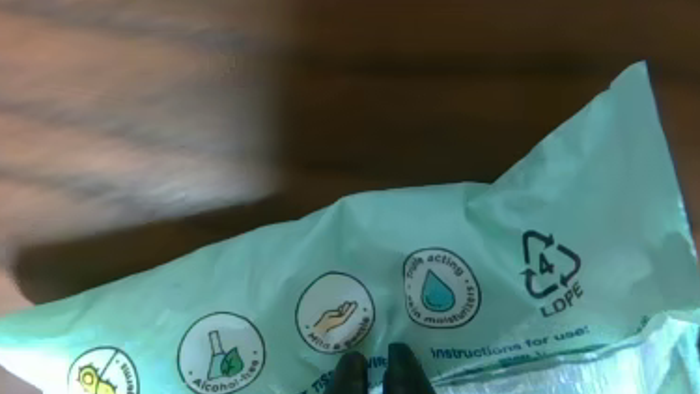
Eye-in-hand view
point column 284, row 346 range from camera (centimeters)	10.2
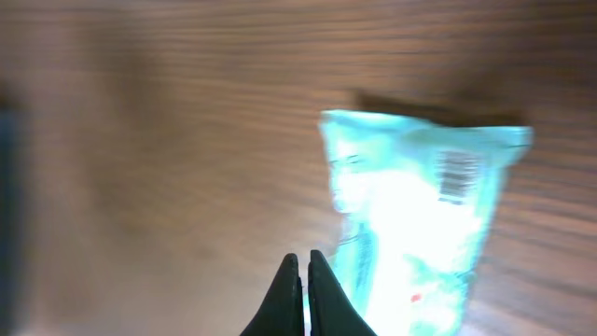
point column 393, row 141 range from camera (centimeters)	14.6
